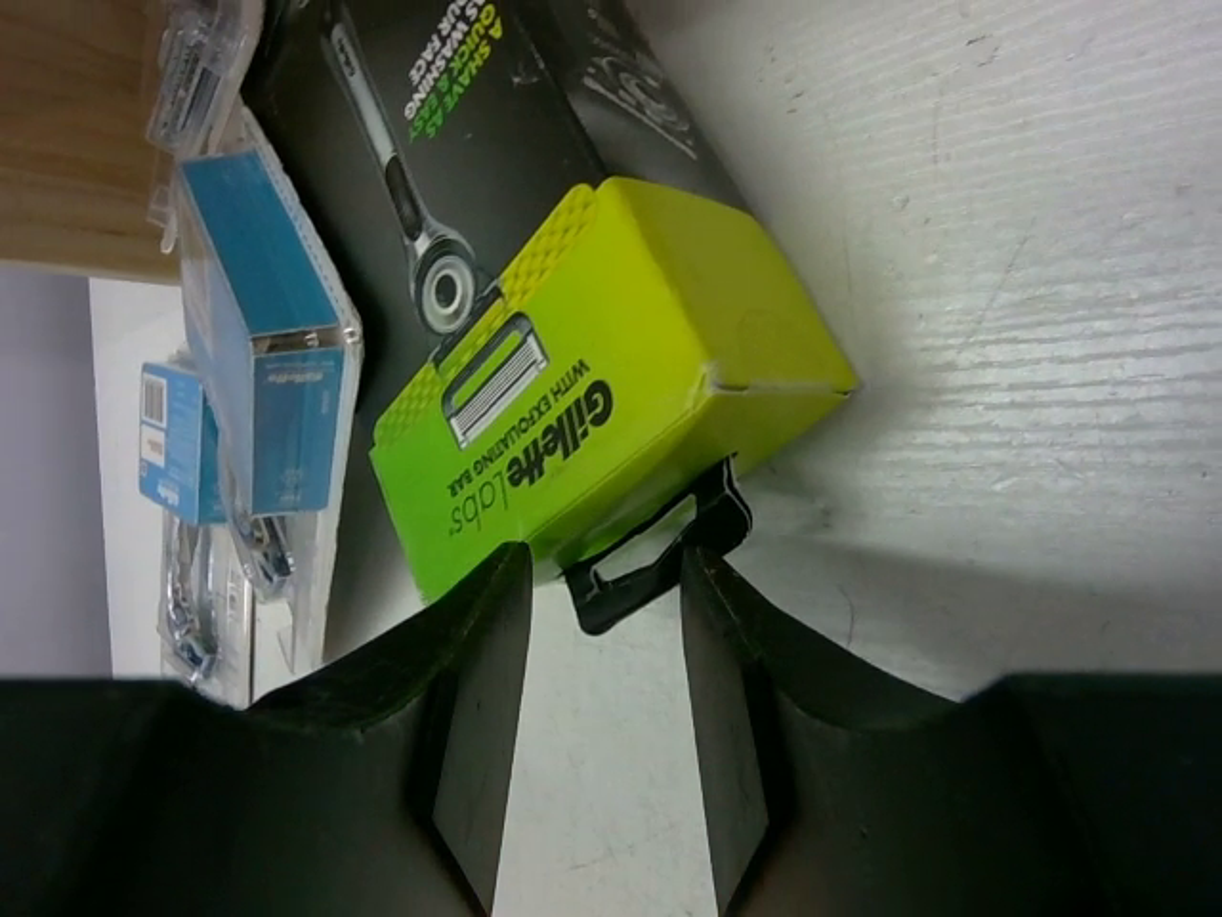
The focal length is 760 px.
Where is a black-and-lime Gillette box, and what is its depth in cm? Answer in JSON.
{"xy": [596, 339], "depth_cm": 13.7}
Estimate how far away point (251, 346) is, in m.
0.180
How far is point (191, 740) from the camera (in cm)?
3.8
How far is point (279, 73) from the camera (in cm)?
20.8
